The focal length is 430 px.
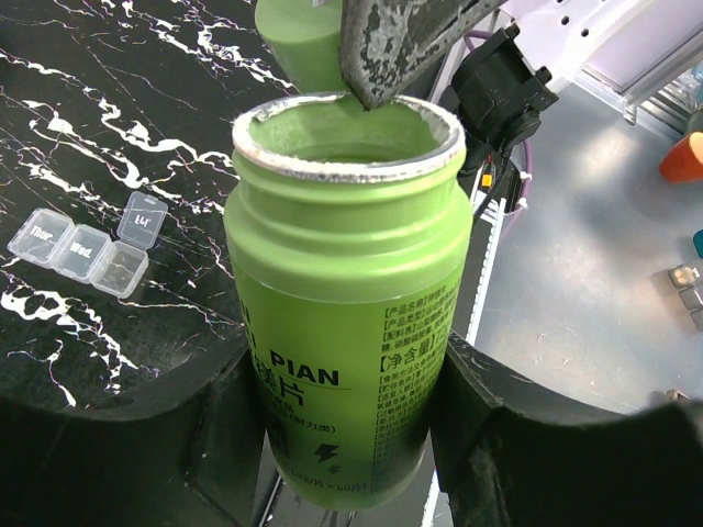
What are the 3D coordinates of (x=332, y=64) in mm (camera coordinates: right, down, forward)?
(-4, -43, 90)

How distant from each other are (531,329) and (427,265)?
16.57 inches

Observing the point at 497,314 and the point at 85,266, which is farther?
the point at 497,314

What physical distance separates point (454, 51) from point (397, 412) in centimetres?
58.9

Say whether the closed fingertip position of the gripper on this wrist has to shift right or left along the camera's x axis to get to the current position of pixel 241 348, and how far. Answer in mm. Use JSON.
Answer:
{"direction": "left", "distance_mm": 26}

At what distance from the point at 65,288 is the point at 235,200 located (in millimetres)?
314

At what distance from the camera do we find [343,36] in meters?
0.077

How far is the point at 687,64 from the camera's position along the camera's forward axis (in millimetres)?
600

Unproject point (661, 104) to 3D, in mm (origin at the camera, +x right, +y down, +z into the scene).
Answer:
(509, -268, 698)

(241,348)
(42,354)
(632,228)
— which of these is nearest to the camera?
(241,348)

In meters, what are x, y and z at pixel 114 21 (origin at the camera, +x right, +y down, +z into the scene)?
(-0.235, -0.243, 0.418)

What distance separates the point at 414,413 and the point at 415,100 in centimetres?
7.2

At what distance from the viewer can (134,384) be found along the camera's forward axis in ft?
1.039

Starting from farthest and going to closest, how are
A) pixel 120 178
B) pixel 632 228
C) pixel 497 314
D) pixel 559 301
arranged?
pixel 632 228 > pixel 559 301 > pixel 497 314 > pixel 120 178

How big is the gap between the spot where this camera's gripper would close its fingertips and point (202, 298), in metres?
0.239

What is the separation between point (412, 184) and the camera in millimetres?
68

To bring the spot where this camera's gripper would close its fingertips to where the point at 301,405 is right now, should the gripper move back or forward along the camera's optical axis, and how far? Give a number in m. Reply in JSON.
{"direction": "back", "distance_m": 0.055}

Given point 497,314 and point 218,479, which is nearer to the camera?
point 218,479

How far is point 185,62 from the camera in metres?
0.428

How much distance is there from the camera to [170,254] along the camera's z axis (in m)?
0.358

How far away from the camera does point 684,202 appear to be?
24.52 inches

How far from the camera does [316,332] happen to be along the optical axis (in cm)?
7.8

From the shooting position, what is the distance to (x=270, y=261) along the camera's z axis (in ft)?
0.237

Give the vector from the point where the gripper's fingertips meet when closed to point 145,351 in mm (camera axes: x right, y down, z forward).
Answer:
(-157, 46, 177)

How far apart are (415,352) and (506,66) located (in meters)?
0.347

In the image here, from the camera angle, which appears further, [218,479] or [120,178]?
[120,178]

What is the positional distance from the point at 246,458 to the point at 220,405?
2.9 cm
